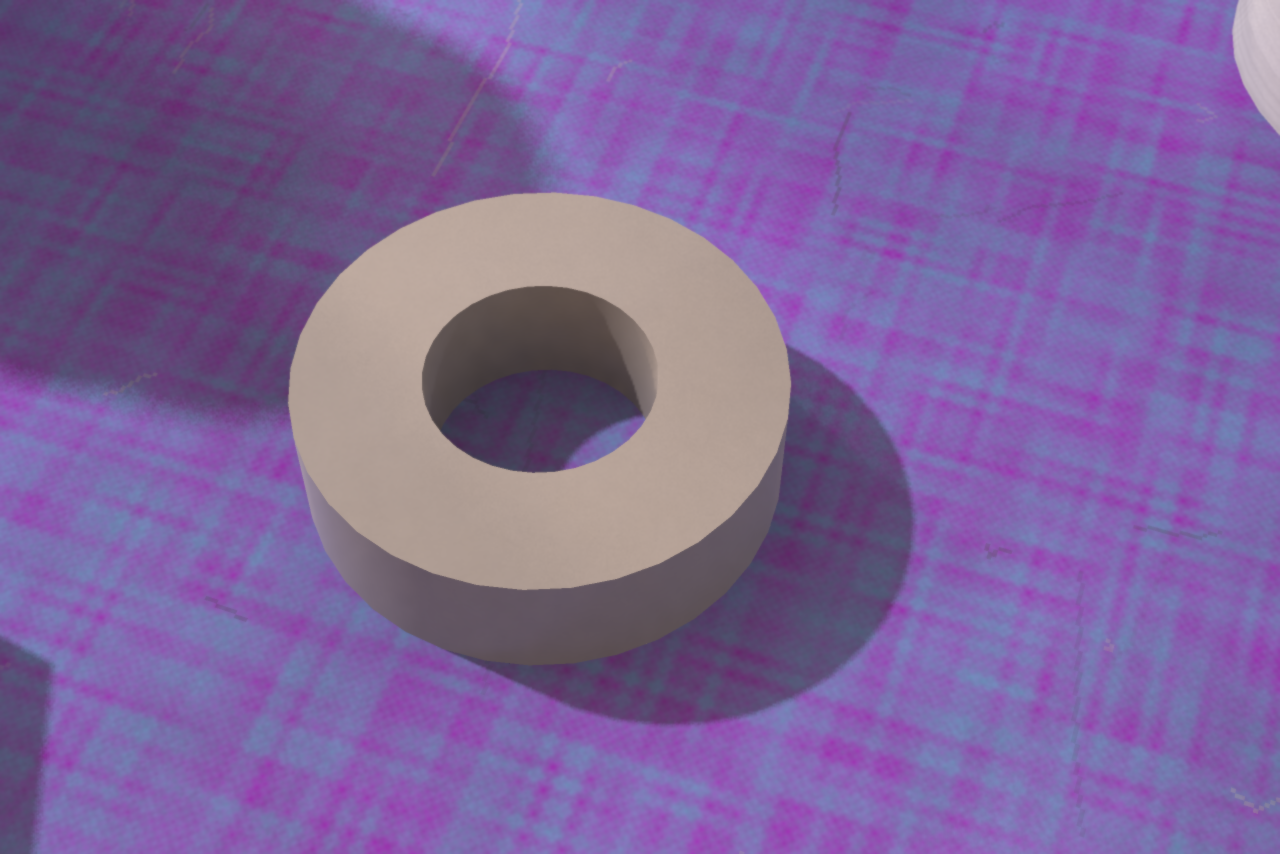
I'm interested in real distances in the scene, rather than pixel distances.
Going straight from pixel (1254, 58) to pixel (129, 374) covers 19 cm.
Pixel (1045, 253) appears at a camera distance of 30 cm.
Pixel (1254, 58) has a depth from the camera of 32 cm.
The estimated depth of pixel (453, 279) from the camera is 27 cm.
The estimated depth of pixel (1082, 622) from the camera is 26 cm.
